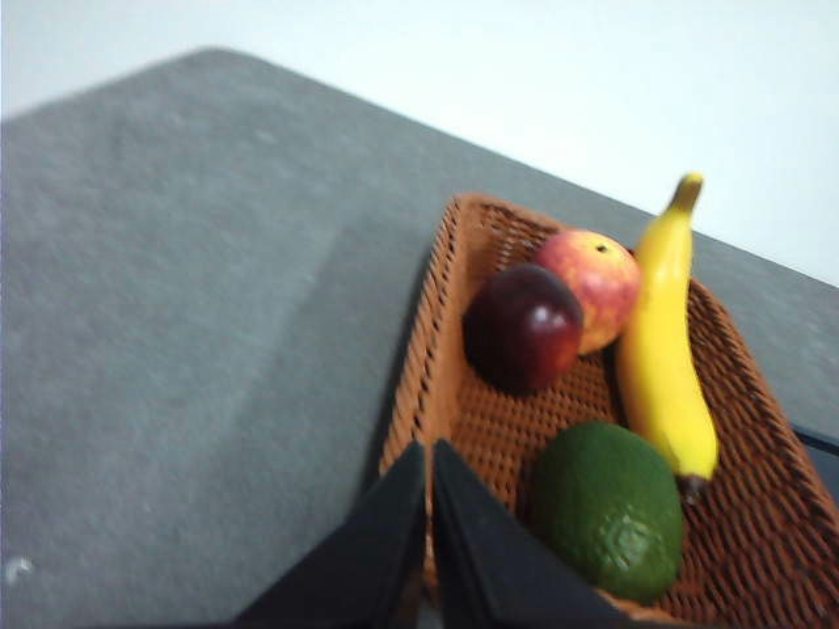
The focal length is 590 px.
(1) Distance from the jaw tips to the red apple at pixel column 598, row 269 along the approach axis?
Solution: Approx. 8.7 in
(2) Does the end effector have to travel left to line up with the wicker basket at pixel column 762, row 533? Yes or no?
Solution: No
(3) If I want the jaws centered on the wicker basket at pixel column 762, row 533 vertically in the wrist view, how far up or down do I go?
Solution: Down by 4.5 in
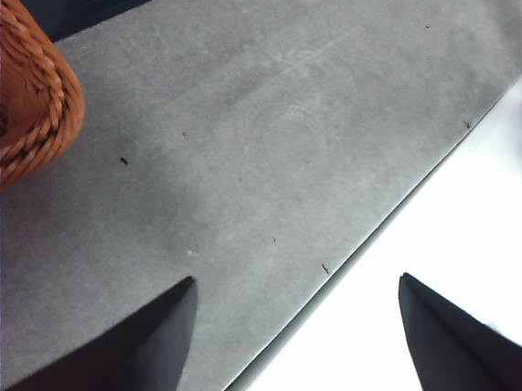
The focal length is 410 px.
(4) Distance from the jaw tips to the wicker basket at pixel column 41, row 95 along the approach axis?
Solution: Approx. 4.0 in
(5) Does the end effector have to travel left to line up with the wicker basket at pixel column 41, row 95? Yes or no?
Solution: Yes
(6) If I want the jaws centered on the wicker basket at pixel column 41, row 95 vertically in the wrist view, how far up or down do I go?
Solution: Up by 1.6 in
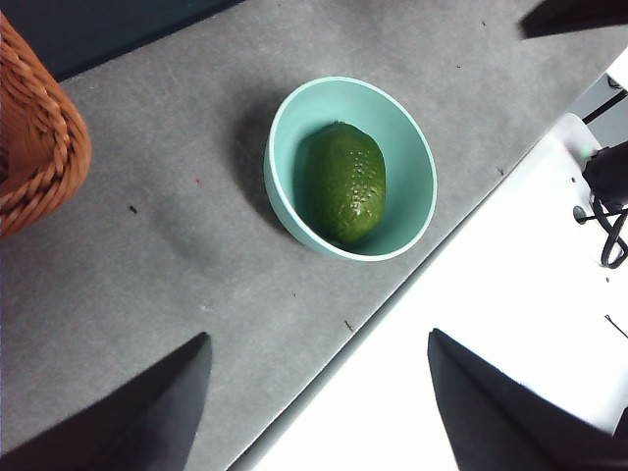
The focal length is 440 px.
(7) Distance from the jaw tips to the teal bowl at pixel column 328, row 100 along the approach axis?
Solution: Approx. 8.4 in
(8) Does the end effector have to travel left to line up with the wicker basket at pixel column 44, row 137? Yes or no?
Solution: Yes
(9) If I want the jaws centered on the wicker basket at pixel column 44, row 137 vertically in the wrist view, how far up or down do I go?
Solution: Up by 1.6 in
